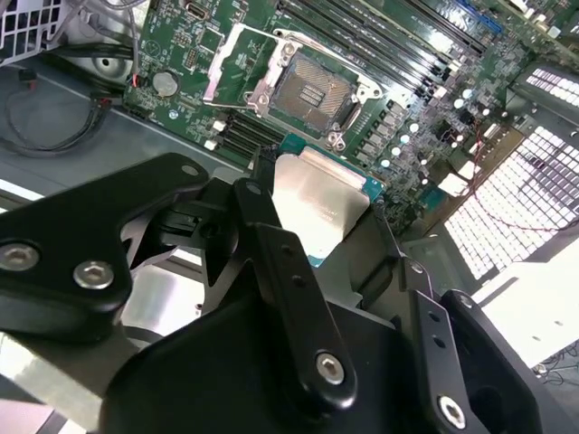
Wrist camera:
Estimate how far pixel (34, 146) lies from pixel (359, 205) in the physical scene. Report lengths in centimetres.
Roughly 21 cm in a straight line.

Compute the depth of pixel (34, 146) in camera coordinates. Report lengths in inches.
Roughly 9 in.

